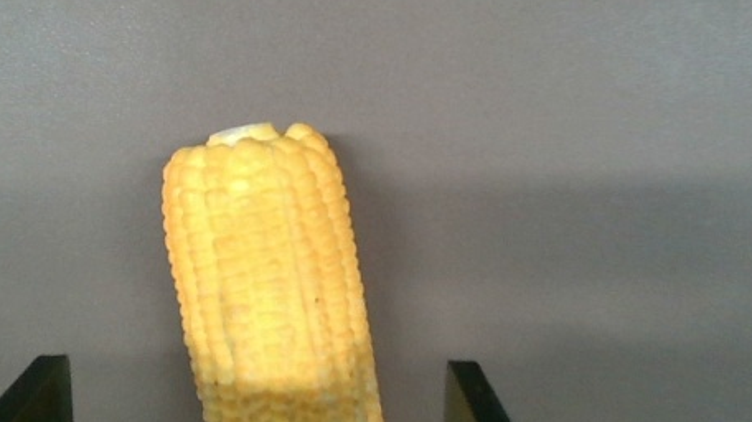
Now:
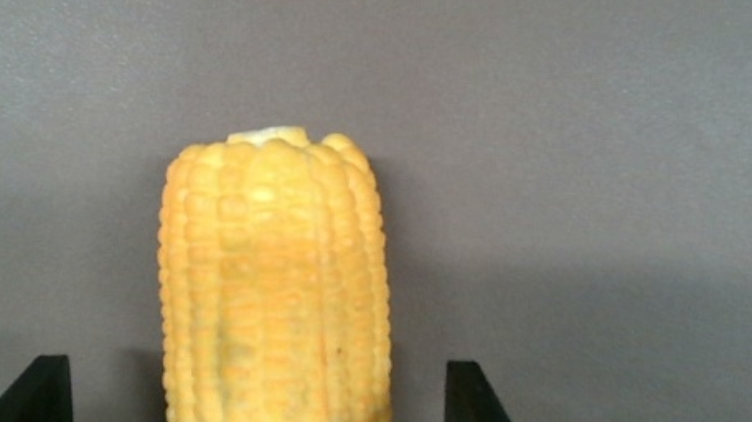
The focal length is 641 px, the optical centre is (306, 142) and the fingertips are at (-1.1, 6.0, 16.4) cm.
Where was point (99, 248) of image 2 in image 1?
[117, 239]
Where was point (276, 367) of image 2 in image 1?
[268, 318]
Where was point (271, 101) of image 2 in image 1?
[245, 98]
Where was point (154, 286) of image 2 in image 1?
[166, 265]
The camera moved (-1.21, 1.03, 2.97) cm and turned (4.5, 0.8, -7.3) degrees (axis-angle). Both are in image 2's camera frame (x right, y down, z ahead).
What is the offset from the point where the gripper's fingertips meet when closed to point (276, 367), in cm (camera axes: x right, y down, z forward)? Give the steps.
In image 1: (268, 318)
Lens distortion: small
Without the rotation = (268, 318) rotated by (-4.5, -0.8, 7.3) degrees = (232, 366)
Disparity in x = 232 - 276 = -44 px
Pixels from centre = 232 - 306 = -74 px
Depth = (focal length × move right - pixels from centre × move ahead) / disparity = (641 × (-1.21) - (-74) × 2.97) / (-44) = (-775.61 - (-219.78)) / (-44) = -555.83 / (-44) = 12.6 cm
Right of the camera = (x - centre x) × depth / focal length = (276 - 306) × 12.6 / 641 = -0.6 cm
Down from the camera = (y - centre y) × depth / focal length = (367 - 142) × 12.6 / 641 = 4.4 cm
From the fingertips = (right, down, depth) - fingertips = (-0.6, 4.4, 12.6) - (-1.1, 6.0, 16.4) = (0.5, -1.6, -3.8) cm
Would the fingertips close on that exact spot? no
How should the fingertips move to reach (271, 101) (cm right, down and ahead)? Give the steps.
In image 1: (245, 98)
Lens distortion: small
Without the rotation = (245, 98) rotated by (-4.5, -0.8, 7.3) degrees = (239, 140)
Disparity in y = 140 - 101 = 39 px
Pixels from centre = 140 - 142 = -2 px
Depth = (focal length × move down - pixels from centre × move ahead) / disparity = (641 × 1.03 - (-2) × 2.97) / 39 = (660.23 - (-5.94)) / 39 = 666.17 / 39 = 17.1 cm
Right of the camera = (x - centre x) × depth / focal length = (271 - 306) × 17.1 / 641 = -0.9 cm
Down from the camera = (y - centre y) × depth / focal length = (101 - 142) × 17.1 / 641 = -1.1 cm
From the fingertips = (right, down, depth) - fingertips = (-0.9, -1.1, 17.1) - (-1.1, 6.0, 16.4) = (0.2, -7.1, 0.7) cm
Would the fingertips close on that exact spot? no
